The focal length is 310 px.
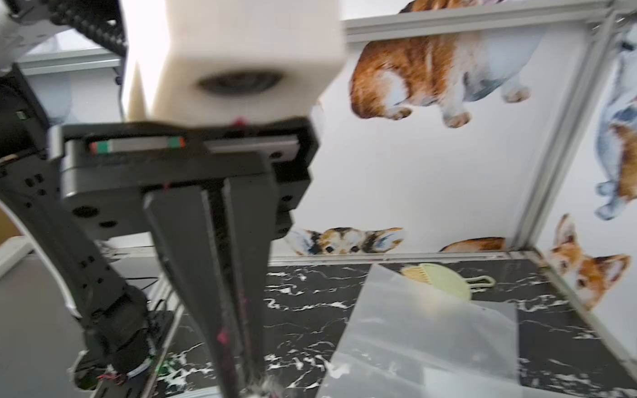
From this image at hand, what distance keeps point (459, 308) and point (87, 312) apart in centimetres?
55.5

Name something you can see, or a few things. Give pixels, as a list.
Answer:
- pale green strainer (443, 281)

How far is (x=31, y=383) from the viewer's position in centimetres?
43.4

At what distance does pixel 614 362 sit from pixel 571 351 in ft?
0.16

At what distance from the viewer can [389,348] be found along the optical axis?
484 mm

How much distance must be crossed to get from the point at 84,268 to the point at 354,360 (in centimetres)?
40.2

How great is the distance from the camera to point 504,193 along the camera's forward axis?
676mm

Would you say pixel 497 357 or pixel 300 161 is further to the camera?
pixel 497 357

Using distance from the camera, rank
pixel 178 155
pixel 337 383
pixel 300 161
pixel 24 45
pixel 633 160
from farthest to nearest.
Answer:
pixel 633 160 → pixel 337 383 → pixel 24 45 → pixel 300 161 → pixel 178 155

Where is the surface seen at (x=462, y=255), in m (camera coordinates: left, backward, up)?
(-0.310, -0.691, -0.119)

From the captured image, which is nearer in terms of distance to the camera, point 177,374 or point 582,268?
point 177,374

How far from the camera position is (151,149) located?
4.04 inches

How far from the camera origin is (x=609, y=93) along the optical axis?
0.54 m

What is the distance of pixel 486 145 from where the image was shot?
630mm

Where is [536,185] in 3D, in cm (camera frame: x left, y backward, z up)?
(-43.2, -66.0, 2.1)

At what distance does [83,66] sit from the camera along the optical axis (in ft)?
1.74

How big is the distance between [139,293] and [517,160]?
72.2cm

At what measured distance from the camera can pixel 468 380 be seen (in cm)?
43.9
